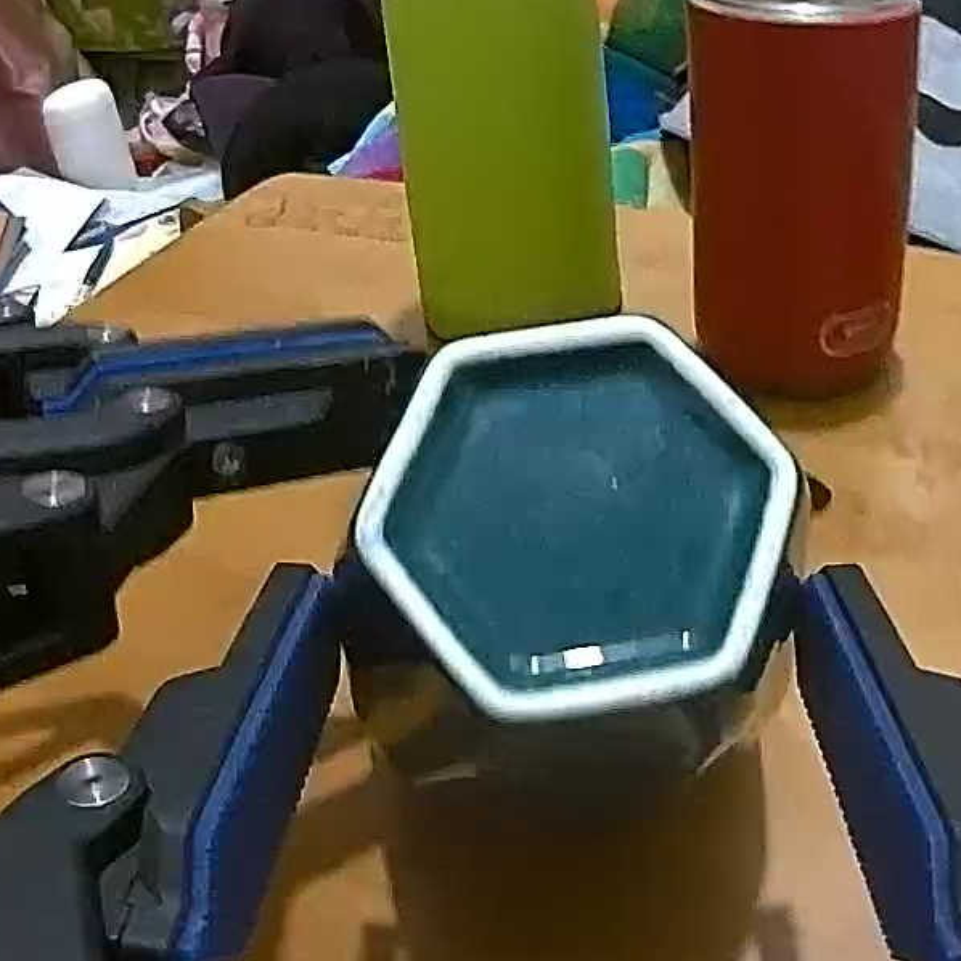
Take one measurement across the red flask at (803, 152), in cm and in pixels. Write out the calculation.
Real span ≈ 5.7 cm
Opposite edges: (693, 152), (911, 152)
Span in pixels = 911 - 693 = 218 px
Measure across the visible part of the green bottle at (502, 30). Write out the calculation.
Real span ≈ 5.9 cm
Opposite edges: (389, 44), (596, 19)
Span in pixels = √((596 - 389)² + (44 - 19)²) = 209 px
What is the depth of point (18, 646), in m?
0.09
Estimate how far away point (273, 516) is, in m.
0.25
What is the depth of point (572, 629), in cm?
10.4
